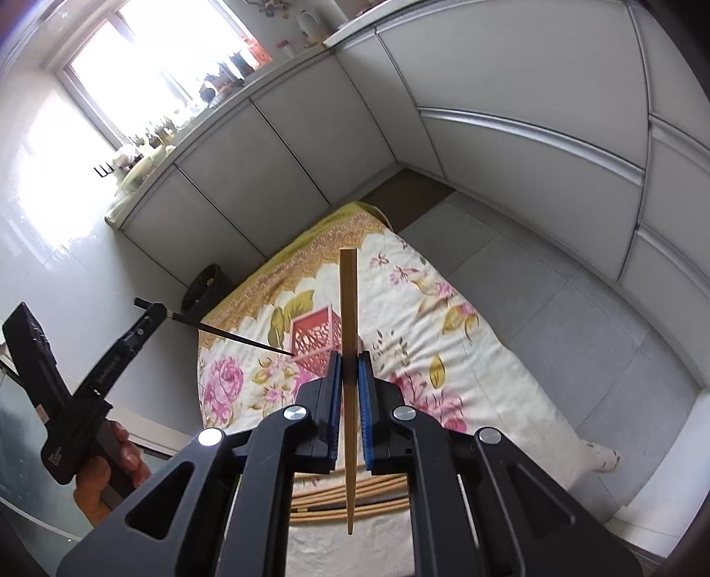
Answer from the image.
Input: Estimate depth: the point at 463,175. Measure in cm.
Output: 83.0 centimeters.
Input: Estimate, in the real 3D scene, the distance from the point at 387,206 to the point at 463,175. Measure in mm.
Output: 424 millimeters.
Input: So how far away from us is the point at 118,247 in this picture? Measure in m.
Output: 0.833 meters.
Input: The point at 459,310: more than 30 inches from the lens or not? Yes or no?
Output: No.
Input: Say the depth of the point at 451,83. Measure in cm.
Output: 51.5 centimeters.
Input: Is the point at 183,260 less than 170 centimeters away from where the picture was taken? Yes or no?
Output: Yes.
